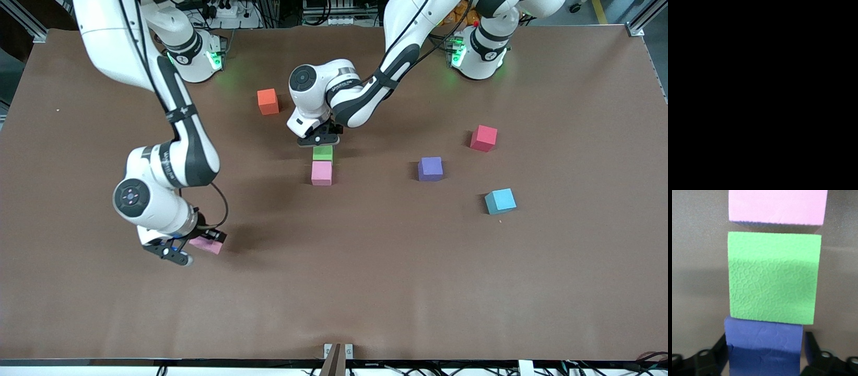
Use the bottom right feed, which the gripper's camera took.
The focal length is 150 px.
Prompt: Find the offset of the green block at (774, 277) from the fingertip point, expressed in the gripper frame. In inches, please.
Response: right 0.3, then up 2.9, then back 2.3

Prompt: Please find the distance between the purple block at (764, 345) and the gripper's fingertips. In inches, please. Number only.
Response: 2.2

